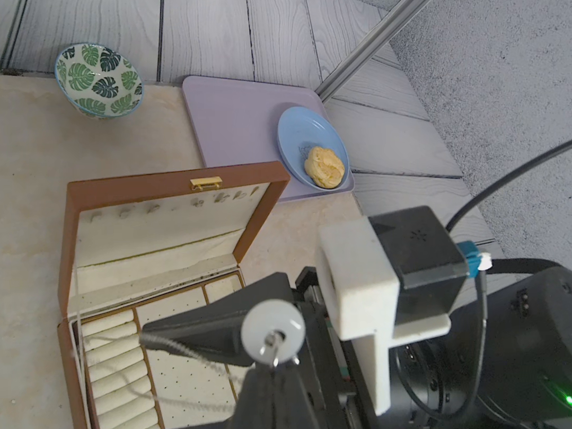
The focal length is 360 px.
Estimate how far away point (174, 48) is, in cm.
62.0
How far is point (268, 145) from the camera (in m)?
0.738
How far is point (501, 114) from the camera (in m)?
0.669
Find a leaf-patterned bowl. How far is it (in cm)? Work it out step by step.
Location: (98, 80)
Edge pixels: (80, 110), (116, 52)
Apparent span = √((116 − 80)² + (110 − 52)²) = 68 px
Actual span ≈ 10.6 cm
Depth = focal length × actual span ÷ apparent span = 360 × 10.6 ÷ 68 = 56.1 cm
